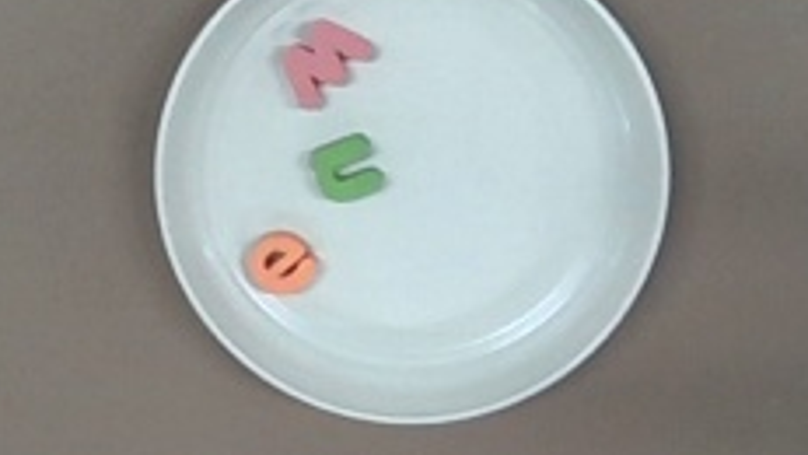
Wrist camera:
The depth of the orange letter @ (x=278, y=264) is 55 cm.
